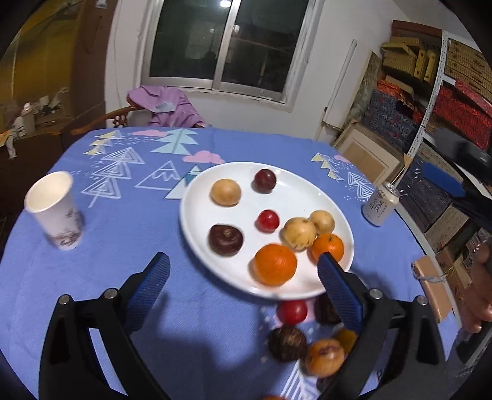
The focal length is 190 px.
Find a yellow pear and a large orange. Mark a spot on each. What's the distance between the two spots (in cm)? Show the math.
Yellow pear: at (299, 233), depth ≈ 23.3 cm
Large orange: at (274, 264), depth ≈ 18.1 cm
Gap across the image ≈ 4.6 cm
Depth gap = 23.3 - 18.1 = 5.2 cm
Distance = √(gap across the image² + depth gap²) = √(4.6² + 5.2²) = 6.9 cm
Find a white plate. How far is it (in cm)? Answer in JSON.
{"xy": [295, 197], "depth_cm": 34.2}
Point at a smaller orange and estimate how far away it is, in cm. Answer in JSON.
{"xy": [327, 246], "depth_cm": 21.8}
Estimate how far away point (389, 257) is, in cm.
28.4
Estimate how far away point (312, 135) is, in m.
1.46
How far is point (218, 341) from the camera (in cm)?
14.9
